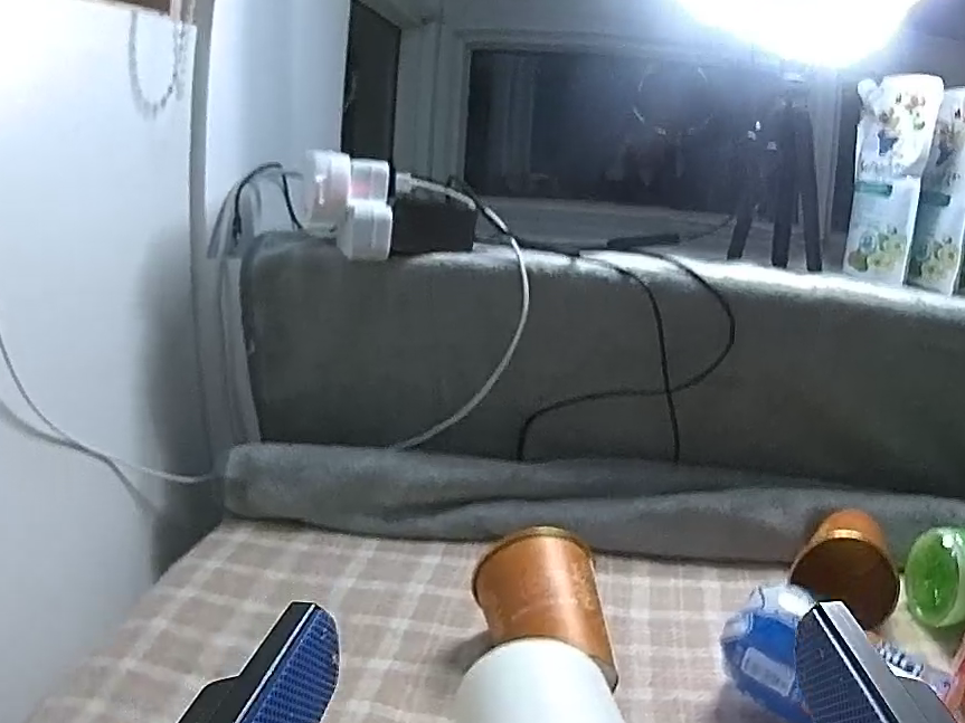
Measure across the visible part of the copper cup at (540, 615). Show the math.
Real span ≈ 5.9 cm
Opposite edges: (488, 627), (600, 602)
Span in pixels = sqrt((600 - 488)^2 + (627 - 602)^2) = 115 px
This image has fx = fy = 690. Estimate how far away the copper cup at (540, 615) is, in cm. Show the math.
Distance = focal length * real span / span in pixels = 690 * 5.9 / 115 = 35.4 cm
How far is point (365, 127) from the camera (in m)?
1.03
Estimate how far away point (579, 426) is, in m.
0.52
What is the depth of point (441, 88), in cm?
111.7
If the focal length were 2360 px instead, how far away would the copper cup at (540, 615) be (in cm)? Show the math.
Distance = focal length * real span / span in pixels = 2360 * 5.9 / 115 = 121.1 cm
